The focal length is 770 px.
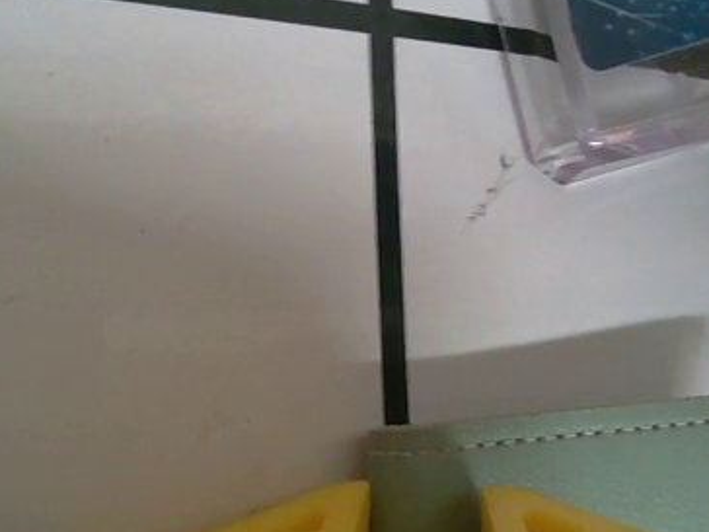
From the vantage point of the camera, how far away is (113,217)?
88 mm

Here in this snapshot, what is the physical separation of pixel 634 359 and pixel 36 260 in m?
0.088

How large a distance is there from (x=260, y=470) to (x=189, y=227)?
0.030 metres

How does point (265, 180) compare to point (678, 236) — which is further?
point (678, 236)

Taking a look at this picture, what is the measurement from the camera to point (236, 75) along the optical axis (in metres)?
0.094

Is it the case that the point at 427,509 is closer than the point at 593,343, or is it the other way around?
the point at 427,509

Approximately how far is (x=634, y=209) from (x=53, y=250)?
3.40 inches

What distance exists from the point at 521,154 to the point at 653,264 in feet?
0.103

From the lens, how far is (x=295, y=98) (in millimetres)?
98

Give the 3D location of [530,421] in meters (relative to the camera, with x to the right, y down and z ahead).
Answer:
(0.022, 0.020, 0.097)

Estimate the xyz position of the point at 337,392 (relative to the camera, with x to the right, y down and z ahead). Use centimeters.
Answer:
(-0.2, 1.6, 9.9)

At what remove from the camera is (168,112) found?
0.298 feet

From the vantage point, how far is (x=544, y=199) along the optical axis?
0.114 meters

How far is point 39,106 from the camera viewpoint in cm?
8.5

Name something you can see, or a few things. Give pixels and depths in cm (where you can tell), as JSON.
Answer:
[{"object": "card holder", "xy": [632, 480], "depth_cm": 9.9}, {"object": "clear plastic box", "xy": [575, 102]}]

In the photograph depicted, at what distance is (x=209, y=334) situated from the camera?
0.303ft

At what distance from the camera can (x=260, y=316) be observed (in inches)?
3.74
